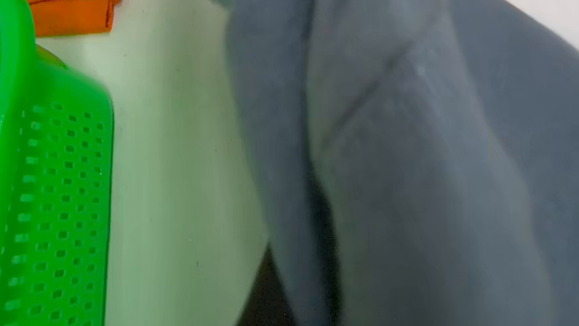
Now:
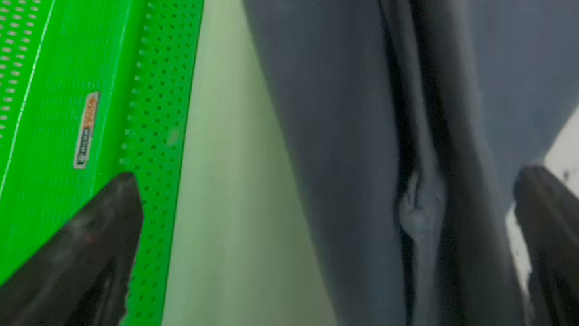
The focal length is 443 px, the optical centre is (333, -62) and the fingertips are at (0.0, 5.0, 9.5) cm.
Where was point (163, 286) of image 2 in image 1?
out of view
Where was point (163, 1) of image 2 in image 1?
[41, 231]
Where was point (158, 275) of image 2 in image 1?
out of view
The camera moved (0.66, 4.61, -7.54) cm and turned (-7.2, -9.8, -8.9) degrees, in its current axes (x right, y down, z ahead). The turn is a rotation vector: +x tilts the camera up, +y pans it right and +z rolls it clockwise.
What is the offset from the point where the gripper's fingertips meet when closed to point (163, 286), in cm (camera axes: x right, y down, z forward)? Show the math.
Match in image 1: out of view, so can't triangulate
Depth by eye ≈ 27.9 cm
Right of the camera ≈ -10.7 cm
Down from the camera ≈ 20.5 cm
Offset = (right, down, depth) − fingertips = (-10.7, 20.5, 27.9) − (0.0, 5.0, 9.5) = (-10.7, 15.5, 18.4) cm
If I closed now, would that point be between the fingertips? no
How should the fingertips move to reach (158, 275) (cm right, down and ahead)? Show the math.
Match in image 1: out of view, so can't triangulate
Depth by eye ≈ 27.6 cm
Right of the camera ≈ -10.9 cm
Down from the camera ≈ 19.7 cm
Offset = (right, down, depth) − fingertips = (-10.9, 19.7, 27.6) − (0.0, 5.0, 9.5) = (-10.9, 14.7, 18.1) cm
If I closed now, would that point be between the fingertips? no
